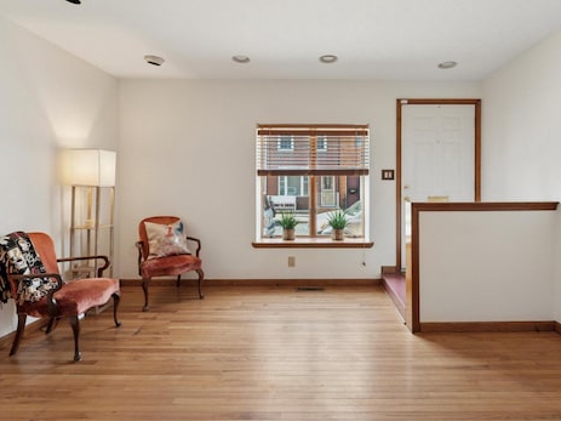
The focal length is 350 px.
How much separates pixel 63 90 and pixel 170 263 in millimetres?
1974

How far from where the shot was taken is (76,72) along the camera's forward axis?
3.70 m

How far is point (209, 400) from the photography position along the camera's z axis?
215 centimetres

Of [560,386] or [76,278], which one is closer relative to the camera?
[560,386]

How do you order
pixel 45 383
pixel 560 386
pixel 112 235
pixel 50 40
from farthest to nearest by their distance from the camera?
1. pixel 112 235
2. pixel 50 40
3. pixel 45 383
4. pixel 560 386

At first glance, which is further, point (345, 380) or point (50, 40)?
point (50, 40)

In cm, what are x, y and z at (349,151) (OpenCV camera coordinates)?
(88, -75, 423)

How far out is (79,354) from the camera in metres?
2.73

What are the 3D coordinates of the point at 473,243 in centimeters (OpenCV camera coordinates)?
(165, 28, 281)

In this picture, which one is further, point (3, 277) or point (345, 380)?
point (3, 277)

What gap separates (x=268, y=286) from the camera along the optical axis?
437cm

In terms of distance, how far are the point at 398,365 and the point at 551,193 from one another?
2.01 meters

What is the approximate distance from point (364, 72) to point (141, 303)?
3.52 meters

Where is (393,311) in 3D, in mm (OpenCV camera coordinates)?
(1130, 991, 3390)

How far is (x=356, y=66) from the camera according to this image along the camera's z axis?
3608mm

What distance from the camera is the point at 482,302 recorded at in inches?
113

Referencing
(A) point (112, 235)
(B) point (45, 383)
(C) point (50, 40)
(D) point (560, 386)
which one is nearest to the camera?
(D) point (560, 386)

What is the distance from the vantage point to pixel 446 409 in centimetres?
191

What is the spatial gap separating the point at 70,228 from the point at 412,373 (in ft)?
11.0

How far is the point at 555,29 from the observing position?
2.58 meters

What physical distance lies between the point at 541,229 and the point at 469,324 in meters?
1.02

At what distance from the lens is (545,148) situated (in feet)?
9.27

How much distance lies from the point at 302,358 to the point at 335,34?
2613 millimetres
